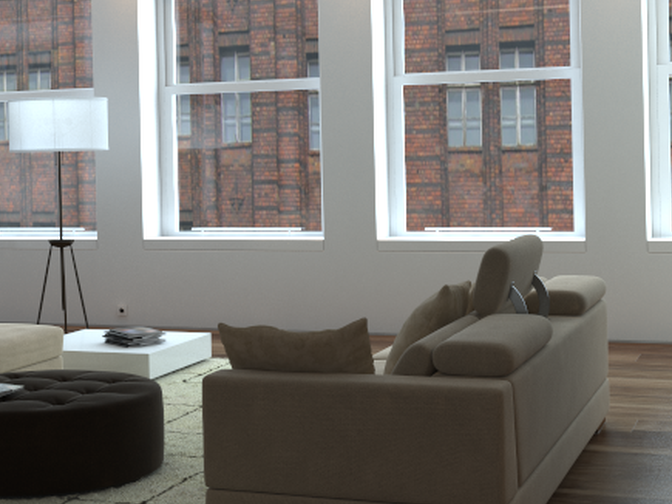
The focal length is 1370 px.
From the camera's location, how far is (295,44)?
33.6 ft

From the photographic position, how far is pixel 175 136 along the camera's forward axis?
10577 mm

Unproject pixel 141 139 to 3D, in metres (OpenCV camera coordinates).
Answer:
(-1.48, -0.85, 10.31)

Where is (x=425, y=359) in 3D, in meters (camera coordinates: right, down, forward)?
(0.29, 0.35, 4.52)

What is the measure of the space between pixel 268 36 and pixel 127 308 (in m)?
2.34

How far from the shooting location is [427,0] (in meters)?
9.92

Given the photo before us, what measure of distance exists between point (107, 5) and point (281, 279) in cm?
250

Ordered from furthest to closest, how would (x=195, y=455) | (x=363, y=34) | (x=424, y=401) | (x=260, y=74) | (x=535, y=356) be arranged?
1. (x=260, y=74)
2. (x=363, y=34)
3. (x=195, y=455)
4. (x=535, y=356)
5. (x=424, y=401)

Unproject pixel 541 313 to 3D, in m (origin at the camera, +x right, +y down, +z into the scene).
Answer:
(0.86, 0.25, 5.85)

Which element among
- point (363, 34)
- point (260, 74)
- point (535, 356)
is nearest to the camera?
point (535, 356)

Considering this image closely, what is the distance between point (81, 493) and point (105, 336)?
9.80ft

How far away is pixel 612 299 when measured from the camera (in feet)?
30.6

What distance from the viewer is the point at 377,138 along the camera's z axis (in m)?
9.81

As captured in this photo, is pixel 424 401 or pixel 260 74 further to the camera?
pixel 260 74

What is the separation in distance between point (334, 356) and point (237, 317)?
224 inches

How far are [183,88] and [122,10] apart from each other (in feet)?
2.52

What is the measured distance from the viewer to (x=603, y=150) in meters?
9.26

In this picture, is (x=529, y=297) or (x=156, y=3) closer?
(x=529, y=297)

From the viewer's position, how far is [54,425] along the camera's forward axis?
5224mm

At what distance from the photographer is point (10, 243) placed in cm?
1073

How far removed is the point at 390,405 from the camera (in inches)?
172

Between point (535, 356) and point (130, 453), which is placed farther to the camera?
point (130, 453)

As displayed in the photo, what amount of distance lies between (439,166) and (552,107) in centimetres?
90
